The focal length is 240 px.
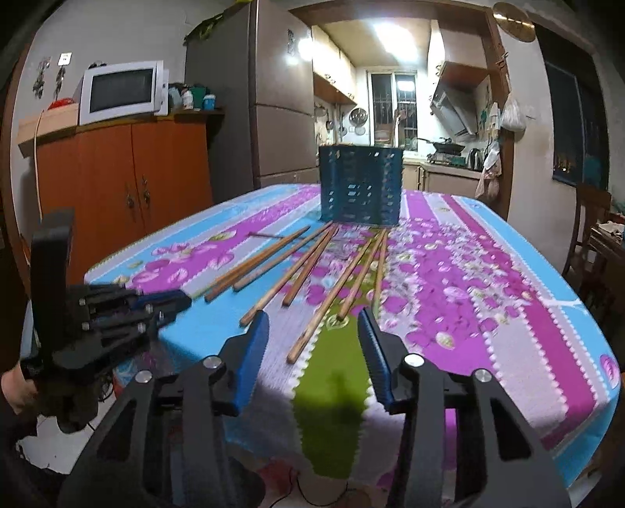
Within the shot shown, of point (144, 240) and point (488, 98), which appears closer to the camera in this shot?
point (144, 240)

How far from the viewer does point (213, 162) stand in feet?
3.742

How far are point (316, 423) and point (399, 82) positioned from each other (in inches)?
161.34

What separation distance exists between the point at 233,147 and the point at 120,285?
1055mm

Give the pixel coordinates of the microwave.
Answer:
[121,91]

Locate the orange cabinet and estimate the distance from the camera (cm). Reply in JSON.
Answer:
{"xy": [129, 176], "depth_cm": 67.0}

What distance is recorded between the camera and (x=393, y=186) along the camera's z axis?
0.371m

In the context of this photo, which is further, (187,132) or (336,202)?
(187,132)

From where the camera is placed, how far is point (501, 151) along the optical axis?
1.083 meters

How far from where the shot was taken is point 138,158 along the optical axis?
686 millimetres

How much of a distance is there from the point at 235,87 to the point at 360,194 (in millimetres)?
1001

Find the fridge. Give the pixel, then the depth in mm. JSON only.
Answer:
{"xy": [274, 98], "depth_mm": 978}

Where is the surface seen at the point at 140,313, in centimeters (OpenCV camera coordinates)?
(-14.1, 4.5, 15.5)

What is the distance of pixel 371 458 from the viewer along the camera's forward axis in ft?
0.401

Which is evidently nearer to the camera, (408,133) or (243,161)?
(243,161)

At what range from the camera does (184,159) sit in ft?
2.943

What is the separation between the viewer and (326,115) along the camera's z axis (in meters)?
2.965

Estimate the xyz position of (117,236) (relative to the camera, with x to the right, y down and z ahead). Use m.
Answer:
(-0.732, -0.084, 0.672)

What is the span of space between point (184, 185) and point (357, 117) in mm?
3155

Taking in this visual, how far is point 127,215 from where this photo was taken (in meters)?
0.697
